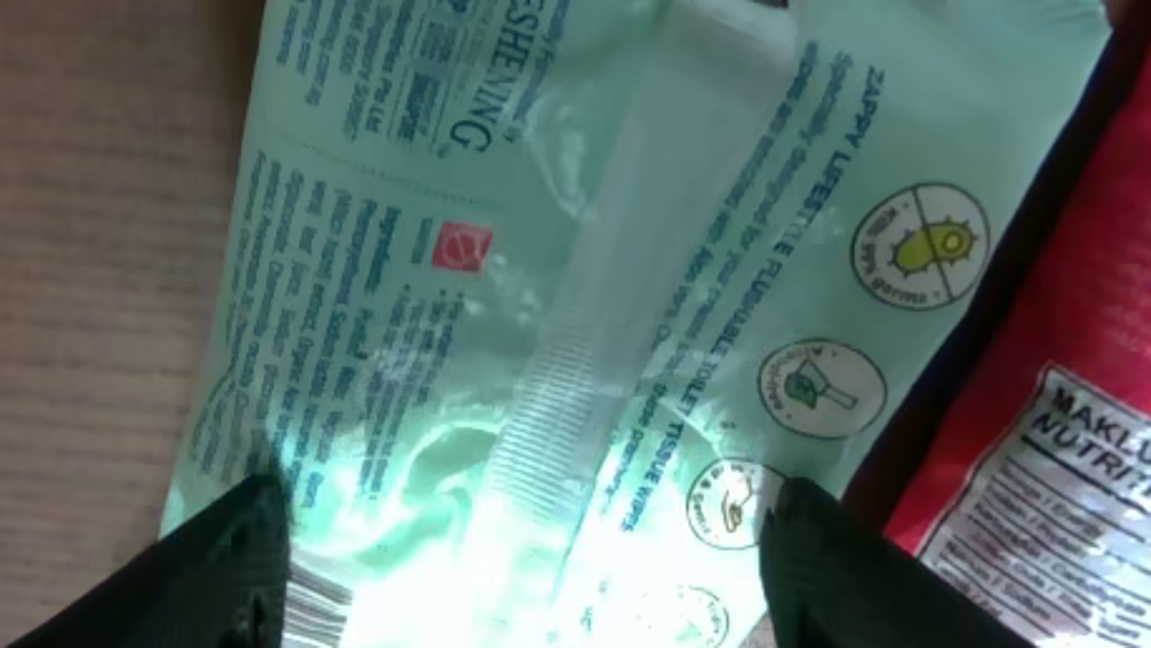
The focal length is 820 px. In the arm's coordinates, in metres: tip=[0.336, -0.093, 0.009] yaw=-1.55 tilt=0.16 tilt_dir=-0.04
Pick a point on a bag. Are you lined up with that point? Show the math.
Bag: at (1107, 508)
Spot straight below the gripper: (511, 517)
Gap right in the picture ≈ 0.063 m
Gap up in the picture ≈ 0.008 m
Picture right, in the arm's axes = (cos(yaw), sin(yaw)) = (cos(-1.55), sin(-1.55)) = (0.021, -1.000)
Picture up, in the arm's axes = (-sin(yaw), cos(yaw)) = (1.000, 0.021)
Move = gap right × picture right + gap up × picture up = 0.063 × (0.021, -1.000) + 0.008 × (1.000, 0.021) = (0.009, -0.063) m
Goal = tip + move = (0.336, -0.093) + (0.009, -0.063) = (0.345, -0.156) m
Distance to move = √(0.009² + (-0.063)²) = 0.064 m
Lined up (within 0.02 m)? 0.064 ≥ 0.02, so no
